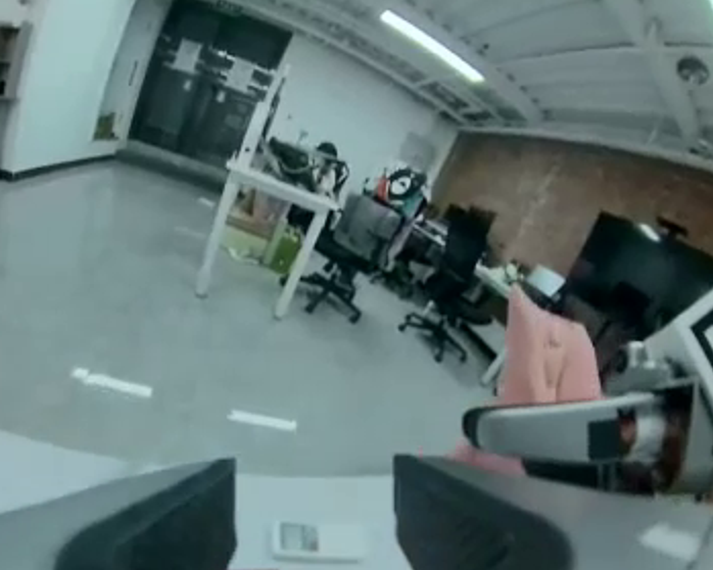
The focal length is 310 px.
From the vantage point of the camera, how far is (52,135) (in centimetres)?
198.9

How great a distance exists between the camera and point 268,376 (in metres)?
1.35

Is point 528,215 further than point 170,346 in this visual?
Yes

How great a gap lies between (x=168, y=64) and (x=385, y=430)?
17.929ft

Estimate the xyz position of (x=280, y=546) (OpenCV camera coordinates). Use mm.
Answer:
(-98, 381, 350)

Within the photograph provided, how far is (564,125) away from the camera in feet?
10.67

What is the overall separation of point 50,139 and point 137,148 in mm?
2125

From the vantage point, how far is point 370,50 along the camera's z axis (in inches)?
156.03

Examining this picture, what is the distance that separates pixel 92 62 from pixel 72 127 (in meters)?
0.74

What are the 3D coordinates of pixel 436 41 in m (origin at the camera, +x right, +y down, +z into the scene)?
(0.845, -2.385, 2.648)

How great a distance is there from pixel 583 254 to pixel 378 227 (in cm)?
174.1

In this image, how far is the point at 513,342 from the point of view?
0.70 metres

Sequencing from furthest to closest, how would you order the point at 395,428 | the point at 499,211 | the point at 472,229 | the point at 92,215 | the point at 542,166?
the point at 499,211
the point at 542,166
the point at 472,229
the point at 92,215
the point at 395,428

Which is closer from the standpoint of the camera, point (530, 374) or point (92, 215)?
point (530, 374)

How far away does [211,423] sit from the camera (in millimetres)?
966

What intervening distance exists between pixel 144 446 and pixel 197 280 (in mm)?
1233

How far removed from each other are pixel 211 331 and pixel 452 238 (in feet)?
6.86

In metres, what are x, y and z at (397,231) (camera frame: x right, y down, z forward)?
(0.298, -0.384, 2.244)

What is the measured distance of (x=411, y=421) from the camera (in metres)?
1.59

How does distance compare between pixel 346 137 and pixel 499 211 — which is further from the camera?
pixel 346 137

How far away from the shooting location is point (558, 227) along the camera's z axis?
309.7 centimetres

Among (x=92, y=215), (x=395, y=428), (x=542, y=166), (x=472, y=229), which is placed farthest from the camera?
(x=542, y=166)

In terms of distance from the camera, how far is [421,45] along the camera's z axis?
3.51 meters
